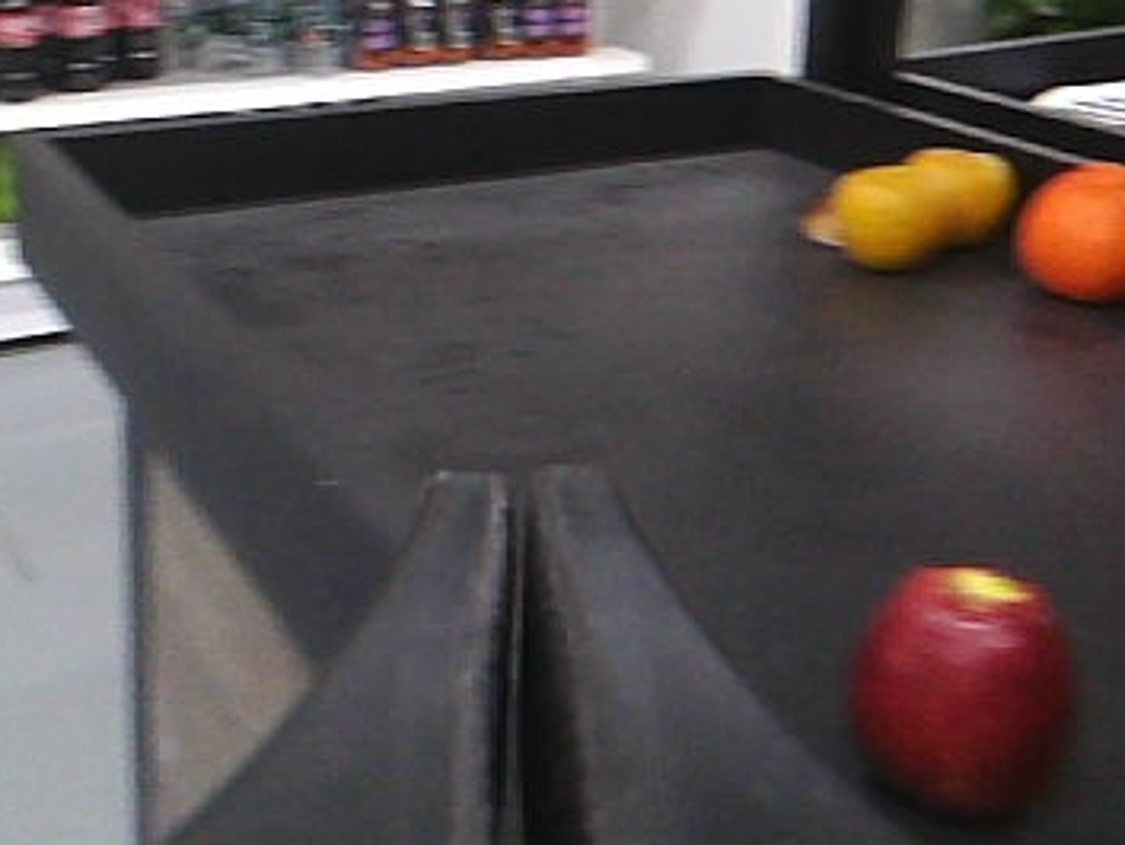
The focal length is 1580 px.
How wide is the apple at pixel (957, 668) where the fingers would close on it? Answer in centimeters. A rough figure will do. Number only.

7

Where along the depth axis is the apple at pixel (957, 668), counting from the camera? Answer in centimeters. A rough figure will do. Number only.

53

